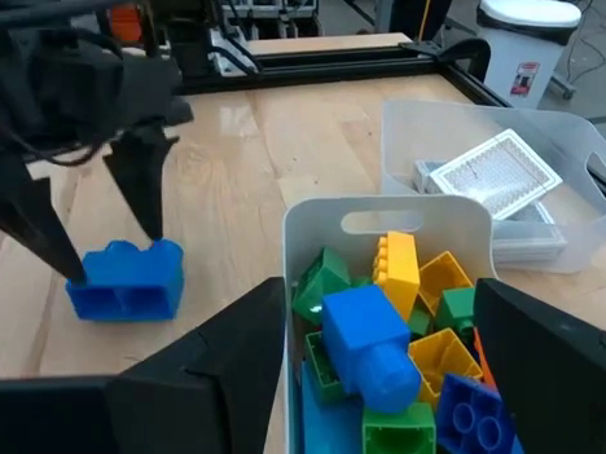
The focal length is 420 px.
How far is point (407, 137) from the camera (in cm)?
40.6
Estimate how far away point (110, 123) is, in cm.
23.7
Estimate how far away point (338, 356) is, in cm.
19.7
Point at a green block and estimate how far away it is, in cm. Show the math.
Pixel: (399, 433)
Edge pixels: (363, 428), (435, 428)
Size in the image = 435 - 363 = 72 px
True size ≈ 3.0 cm
Depth = focal length · true size / size in the image = 420 · 3.0 / 72 = 17.5 cm
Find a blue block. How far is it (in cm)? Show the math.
Pixel: (131, 291)
Edge pixels: (123, 240), (125, 319)
Size in the image = √((125 - 123)² + (319 - 240)²) = 79 px
True size ≈ 5.5 cm
Depth = focal length · true size / size in the image = 420 · 5.5 / 79 = 29.2 cm
